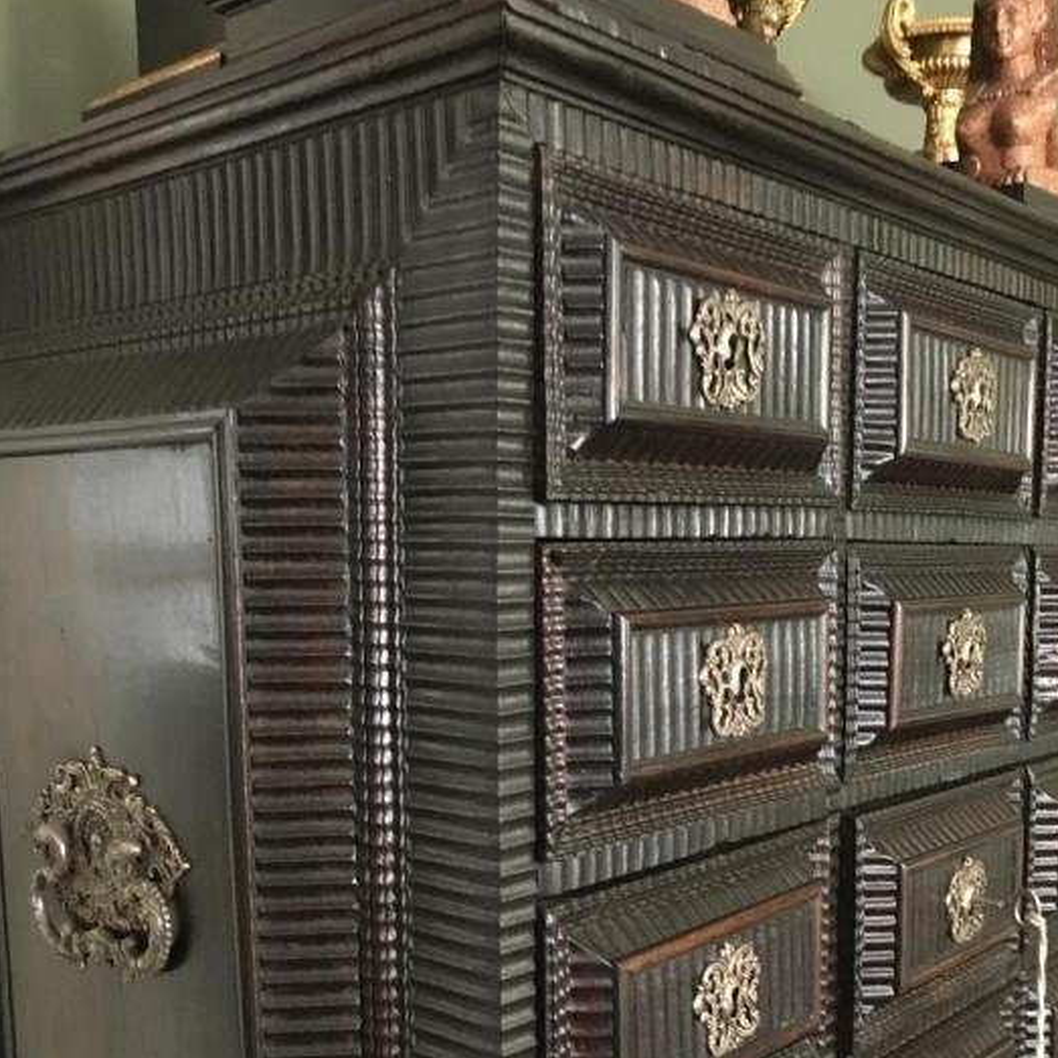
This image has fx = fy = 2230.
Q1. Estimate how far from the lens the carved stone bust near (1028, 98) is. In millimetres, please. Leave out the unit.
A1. 1516

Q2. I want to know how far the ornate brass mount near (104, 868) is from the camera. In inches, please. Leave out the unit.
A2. 47.6

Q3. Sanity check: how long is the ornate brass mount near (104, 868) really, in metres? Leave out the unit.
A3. 0.123

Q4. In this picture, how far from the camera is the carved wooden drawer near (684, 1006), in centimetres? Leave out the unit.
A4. 115.5

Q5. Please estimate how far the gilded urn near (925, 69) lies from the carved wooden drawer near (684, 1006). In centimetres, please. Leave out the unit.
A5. 88.9

